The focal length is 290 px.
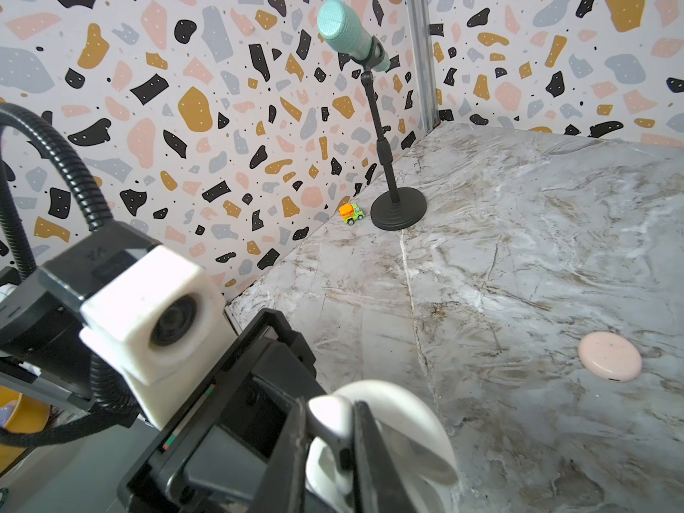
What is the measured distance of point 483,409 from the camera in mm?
335

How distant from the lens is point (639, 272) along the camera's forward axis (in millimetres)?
379

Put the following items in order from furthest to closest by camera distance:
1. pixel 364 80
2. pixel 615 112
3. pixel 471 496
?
pixel 615 112
pixel 364 80
pixel 471 496

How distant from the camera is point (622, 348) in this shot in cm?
31.6

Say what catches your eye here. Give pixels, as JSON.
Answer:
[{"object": "yellow bin", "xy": [30, 415]}]

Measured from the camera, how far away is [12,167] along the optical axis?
0.387m

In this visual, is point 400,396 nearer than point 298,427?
No

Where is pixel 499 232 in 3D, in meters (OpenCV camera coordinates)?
(0.260, -0.038, 0.490)

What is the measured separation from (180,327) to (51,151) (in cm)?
9.8

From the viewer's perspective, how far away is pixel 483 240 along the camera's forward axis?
1.605 ft

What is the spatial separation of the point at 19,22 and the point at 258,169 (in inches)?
14.31

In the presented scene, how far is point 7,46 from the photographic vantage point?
34.9cm

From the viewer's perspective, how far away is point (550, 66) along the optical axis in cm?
56.5

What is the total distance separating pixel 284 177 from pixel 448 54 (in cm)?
48.1

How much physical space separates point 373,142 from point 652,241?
0.553 meters

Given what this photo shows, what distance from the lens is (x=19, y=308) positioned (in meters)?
0.132

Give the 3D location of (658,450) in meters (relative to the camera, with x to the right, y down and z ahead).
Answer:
(0.286, 0.164, 0.274)

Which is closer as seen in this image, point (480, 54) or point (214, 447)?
point (214, 447)
